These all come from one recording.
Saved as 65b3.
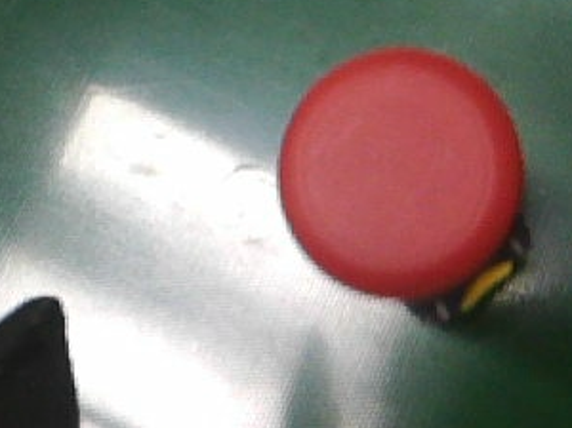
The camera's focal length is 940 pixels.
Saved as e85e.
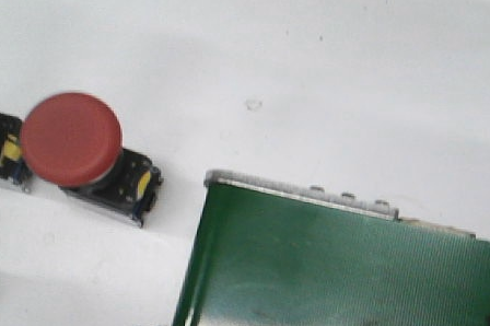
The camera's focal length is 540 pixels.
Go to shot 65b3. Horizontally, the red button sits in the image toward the right.
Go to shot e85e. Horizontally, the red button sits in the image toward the left.
